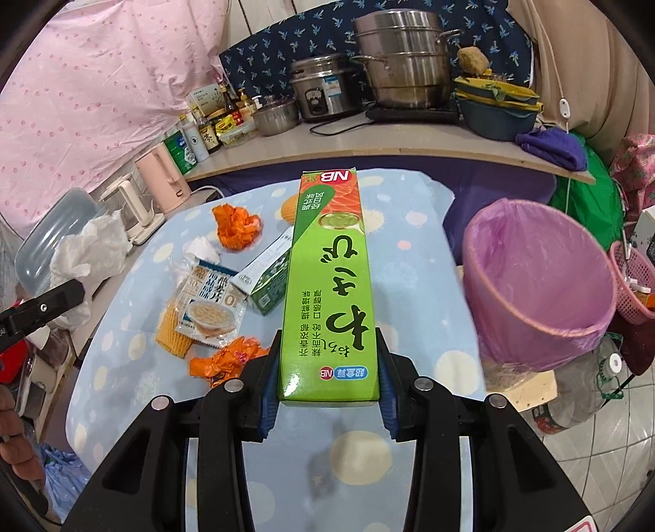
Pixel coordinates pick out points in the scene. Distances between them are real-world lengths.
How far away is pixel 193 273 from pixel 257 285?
10.8 cm

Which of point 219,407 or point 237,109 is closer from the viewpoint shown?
point 219,407

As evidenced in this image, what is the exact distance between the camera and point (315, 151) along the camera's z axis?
0.59 meters

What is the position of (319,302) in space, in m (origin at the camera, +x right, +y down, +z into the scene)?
(-0.004, 0.012, 0.110)

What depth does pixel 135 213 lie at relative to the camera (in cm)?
62.0

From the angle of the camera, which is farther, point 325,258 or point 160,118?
point 160,118

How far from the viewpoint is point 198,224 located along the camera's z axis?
0.53m

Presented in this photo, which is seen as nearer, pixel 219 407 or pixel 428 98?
pixel 219 407

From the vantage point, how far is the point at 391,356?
9.6cm

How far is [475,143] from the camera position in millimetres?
461

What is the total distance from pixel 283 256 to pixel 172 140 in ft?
2.93

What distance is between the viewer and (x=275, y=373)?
3.56 inches

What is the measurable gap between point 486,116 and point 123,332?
891 mm

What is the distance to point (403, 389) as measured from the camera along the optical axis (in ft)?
0.25

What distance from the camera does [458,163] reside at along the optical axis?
0.53m

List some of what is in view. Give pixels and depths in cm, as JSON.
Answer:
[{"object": "green-and-white drink carton", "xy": [266, 282], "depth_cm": 28.4}, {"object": "table carried steel pots", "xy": [401, 61], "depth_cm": 47.6}, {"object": "long green carton", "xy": [330, 287], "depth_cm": 11.4}, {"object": "crumpled orange wrapper", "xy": [229, 362], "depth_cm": 23.2}, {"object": "rice cooker", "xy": [324, 90], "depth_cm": 70.2}, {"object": "counter", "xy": [369, 143], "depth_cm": 54.8}]

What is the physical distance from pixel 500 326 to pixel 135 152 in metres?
1.23

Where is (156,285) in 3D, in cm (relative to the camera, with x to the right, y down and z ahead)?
(-33.5, 2.0, 41.0)
